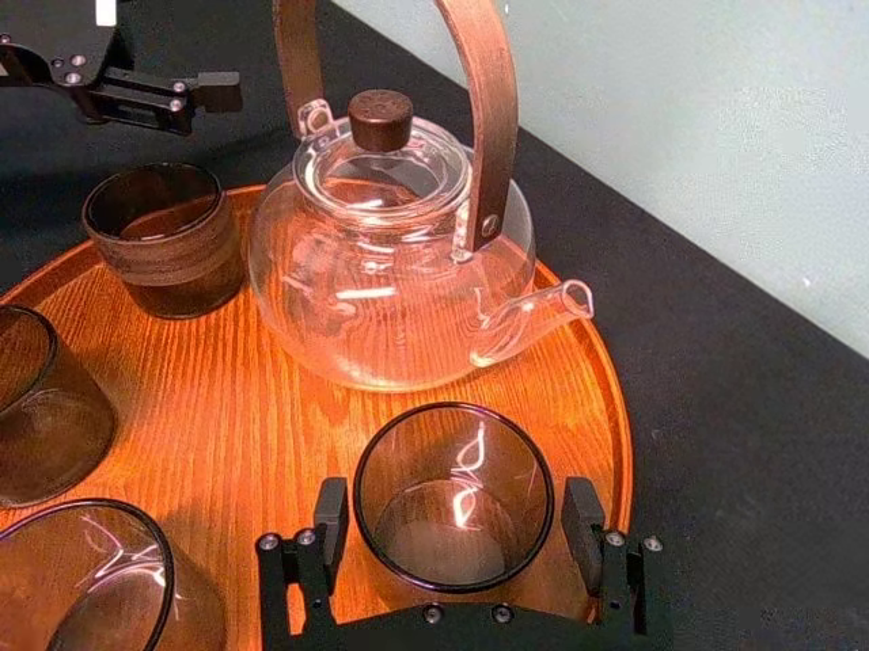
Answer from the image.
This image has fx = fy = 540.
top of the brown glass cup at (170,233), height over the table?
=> Its top is 6.3 cm up.
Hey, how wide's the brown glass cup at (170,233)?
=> The brown glass cup at (170,233): about 6.5 cm.
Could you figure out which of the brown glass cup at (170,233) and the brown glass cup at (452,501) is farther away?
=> The brown glass cup at (170,233) is the more distant one.
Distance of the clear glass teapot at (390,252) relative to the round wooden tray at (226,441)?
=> It's about 12.0 cm.
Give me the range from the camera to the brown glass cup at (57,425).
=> 21.2 cm.
